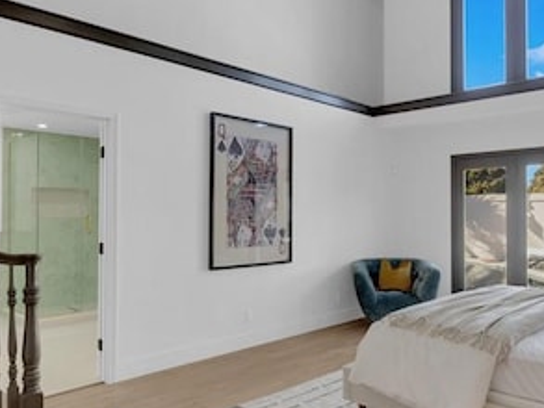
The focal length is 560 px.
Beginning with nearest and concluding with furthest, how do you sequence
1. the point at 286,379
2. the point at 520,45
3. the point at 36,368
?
1. the point at 36,368
2. the point at 286,379
3. the point at 520,45

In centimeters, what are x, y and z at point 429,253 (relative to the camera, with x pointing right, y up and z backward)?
(186, -58, -633)

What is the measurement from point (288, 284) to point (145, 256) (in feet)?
5.22

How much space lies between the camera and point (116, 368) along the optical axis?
4.33 meters

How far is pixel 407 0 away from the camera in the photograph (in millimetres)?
6484

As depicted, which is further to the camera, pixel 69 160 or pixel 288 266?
pixel 69 160

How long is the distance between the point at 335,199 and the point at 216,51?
200cm

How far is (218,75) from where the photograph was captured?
16.5 feet

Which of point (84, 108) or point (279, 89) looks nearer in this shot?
point (84, 108)

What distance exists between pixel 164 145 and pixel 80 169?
8.89 feet

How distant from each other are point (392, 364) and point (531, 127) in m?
3.47

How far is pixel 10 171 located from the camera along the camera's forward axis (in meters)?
6.63

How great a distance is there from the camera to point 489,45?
19.0ft

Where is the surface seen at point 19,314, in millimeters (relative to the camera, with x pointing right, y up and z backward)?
(-2740, -1232, -6694)

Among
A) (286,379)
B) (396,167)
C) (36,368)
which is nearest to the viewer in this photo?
(36,368)

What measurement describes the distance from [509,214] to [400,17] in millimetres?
2700

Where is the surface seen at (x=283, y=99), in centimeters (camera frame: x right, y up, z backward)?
(14, 104, -559)

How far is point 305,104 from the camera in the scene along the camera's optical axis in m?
5.81

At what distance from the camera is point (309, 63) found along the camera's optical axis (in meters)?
6.11

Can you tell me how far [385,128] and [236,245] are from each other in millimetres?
2649

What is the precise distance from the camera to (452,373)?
2811 millimetres

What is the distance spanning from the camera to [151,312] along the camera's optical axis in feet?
15.0

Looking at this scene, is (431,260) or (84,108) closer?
(84,108)
